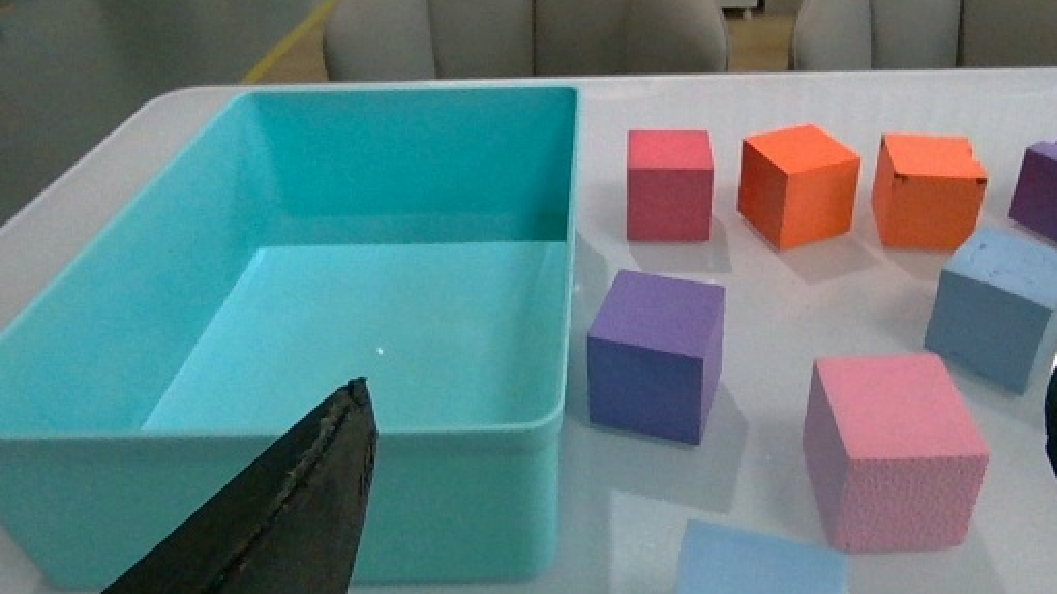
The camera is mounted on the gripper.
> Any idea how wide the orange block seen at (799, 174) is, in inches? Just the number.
3.2
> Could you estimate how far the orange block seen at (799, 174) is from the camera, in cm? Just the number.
54.5
